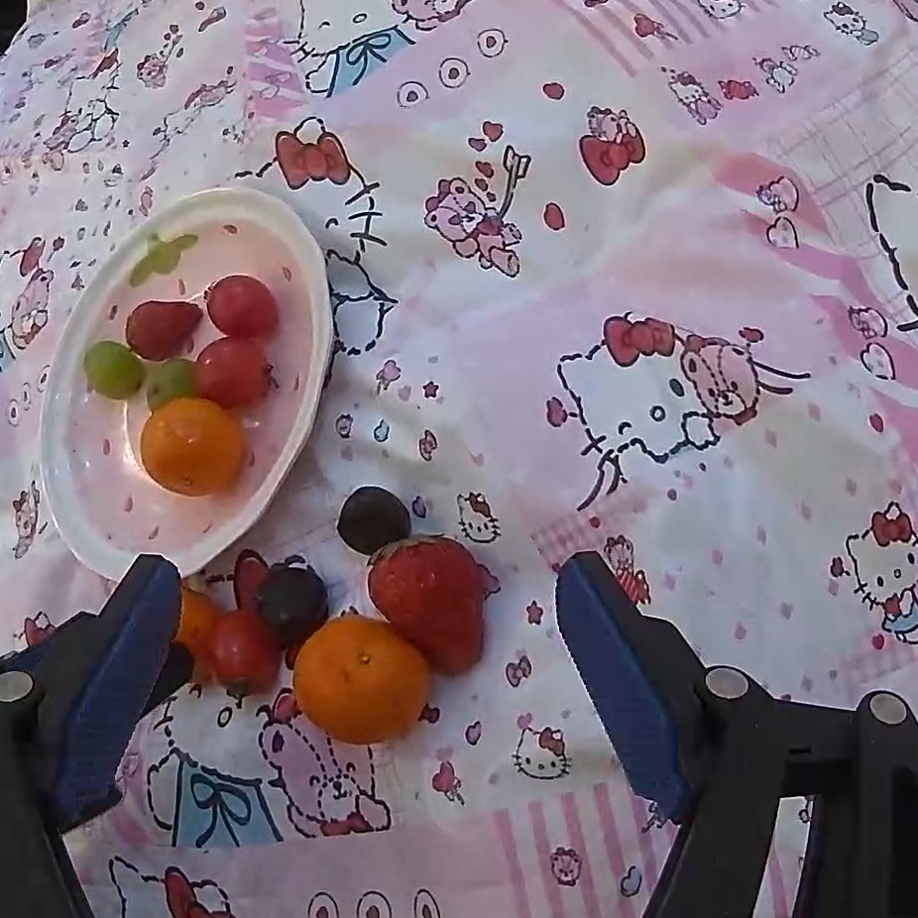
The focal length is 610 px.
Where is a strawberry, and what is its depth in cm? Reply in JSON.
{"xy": [428, 586], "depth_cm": 17.6}
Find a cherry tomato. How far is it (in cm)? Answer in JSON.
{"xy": [241, 304], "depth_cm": 26.5}
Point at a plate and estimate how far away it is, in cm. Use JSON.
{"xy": [114, 515], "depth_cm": 29.0}
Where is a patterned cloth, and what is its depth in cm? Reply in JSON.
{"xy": [715, 125], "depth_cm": 17.2}
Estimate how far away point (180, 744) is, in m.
0.21
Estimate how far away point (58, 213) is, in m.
0.41
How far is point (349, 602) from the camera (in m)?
0.21
